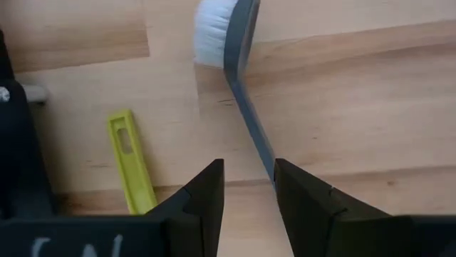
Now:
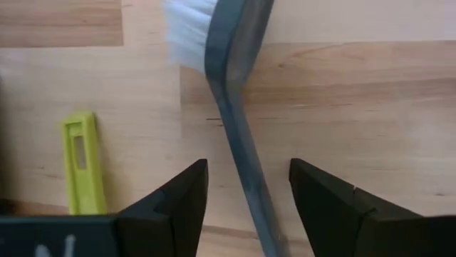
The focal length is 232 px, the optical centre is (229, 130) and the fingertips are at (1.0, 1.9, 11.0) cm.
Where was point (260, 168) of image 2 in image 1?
[264, 134]
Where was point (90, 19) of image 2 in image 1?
[121, 39]
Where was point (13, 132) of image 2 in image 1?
[63, 135]
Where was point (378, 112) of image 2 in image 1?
[335, 81]
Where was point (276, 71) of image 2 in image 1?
[264, 61]
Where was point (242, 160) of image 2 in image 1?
[252, 127]
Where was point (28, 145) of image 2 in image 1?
[77, 144]
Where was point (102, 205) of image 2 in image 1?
[148, 181]
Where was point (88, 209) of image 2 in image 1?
[138, 188]
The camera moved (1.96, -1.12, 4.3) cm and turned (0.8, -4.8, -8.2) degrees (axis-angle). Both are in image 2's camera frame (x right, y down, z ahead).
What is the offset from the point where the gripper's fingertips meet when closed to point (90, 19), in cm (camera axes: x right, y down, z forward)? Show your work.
Match in image 1: (121, 39)
Lens distortion: small
Without the rotation = (121, 39) rotated by (-0.8, 4.8, 8.2) degrees = (157, 33)
Shift in x = 157 − 90 = 67 px
Pixels from centre = 157 − 229 = -72 px
Depth = (focal length × move right − pixels from centre × move ahead) / shift = (232 × 1.96 − (-72) × 4.3) / 67 = (454.72 − (-309.6)) / 67 = 764.32 / 67 = 11.4 cm
Right of the camera = (x − centre x) × depth / focal length = (90 − 229) × 11.4 / 232 = -6.8 cm
Down from the camera = (y − centre y) × depth / focal length = (19 − 130) × 11.4 / 232 = -5.5 cm
From the fingertips = (right, down, depth) − fingertips = (-6.8, -5.5, 11.4) − (1.0, 1.9, 11.0) = (-7.8, -7.4, 0.4) cm
Between the fingers? no
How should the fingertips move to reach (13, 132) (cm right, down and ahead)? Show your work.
Match in image 1: (63, 135)
Lens distortion: small
Without the rotation = (63, 135) rotated by (-0.8, 4.8, 8.2) degrees = (91, 117)
Shift in x = 91 − 13 = 78 px
Pixels from centre = 91 − 229 = -138 px
Depth = (focal length × move right − pixels from centre × move ahead) / shift = (232 × 1.96 − (-138) × 4.3) / 78 = (454.72 − (-593.4)) / 78 = 1048.12 / 78 = 13.4 cm
Right of the camera ≈ -12.7 cm
Down from the camera ≈ 0.1 cm
From the fingertips = (right, down, depth) − fingertips = (-12.7, 0.1, 13.4) − (1.0, 1.9, 11.0) = (-13.7, -1.8, 2.4) cm
Between the fingers? no
